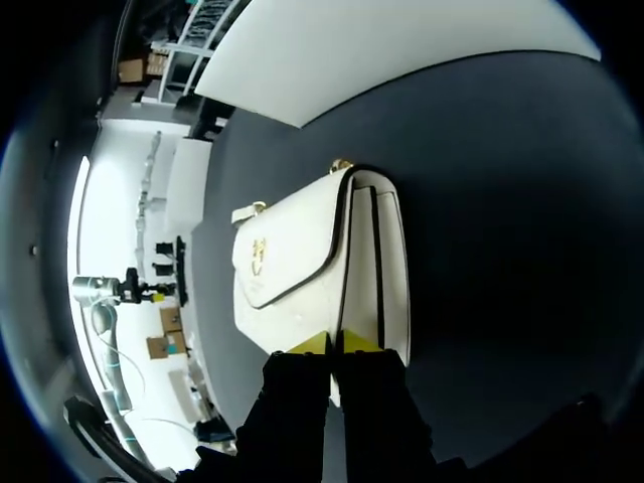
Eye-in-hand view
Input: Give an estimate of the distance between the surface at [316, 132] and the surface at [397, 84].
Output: 112 mm.
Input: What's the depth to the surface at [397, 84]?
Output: 147 mm.
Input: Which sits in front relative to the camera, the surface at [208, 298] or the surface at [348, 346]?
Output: The surface at [348, 346].
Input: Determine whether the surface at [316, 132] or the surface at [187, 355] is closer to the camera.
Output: The surface at [316, 132].
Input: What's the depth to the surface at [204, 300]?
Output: 619 mm.
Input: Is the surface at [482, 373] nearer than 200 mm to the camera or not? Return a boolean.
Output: True
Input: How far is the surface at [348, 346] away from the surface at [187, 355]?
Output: 3357 mm.
